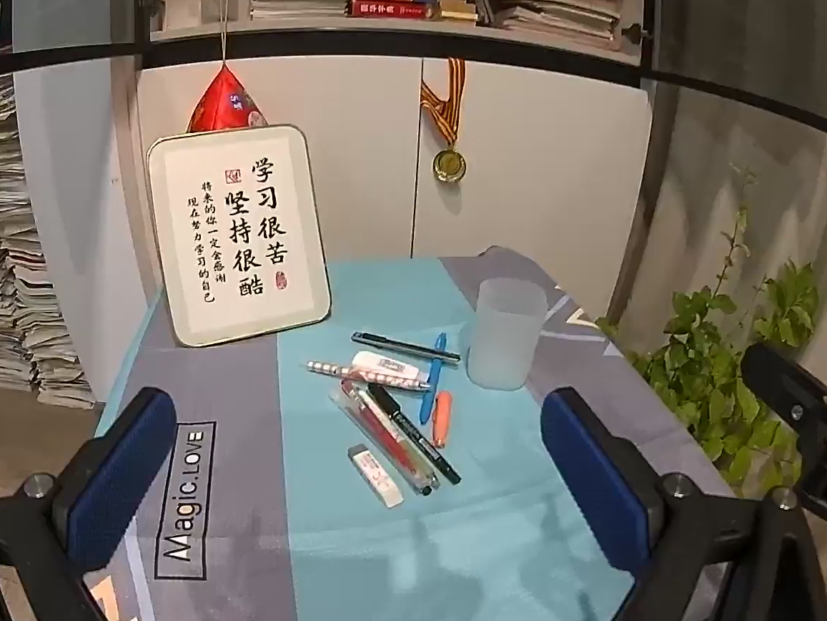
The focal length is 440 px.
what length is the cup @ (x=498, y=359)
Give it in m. 0.115 metres.
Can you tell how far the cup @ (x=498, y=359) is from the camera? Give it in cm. 40.4 centimetres.
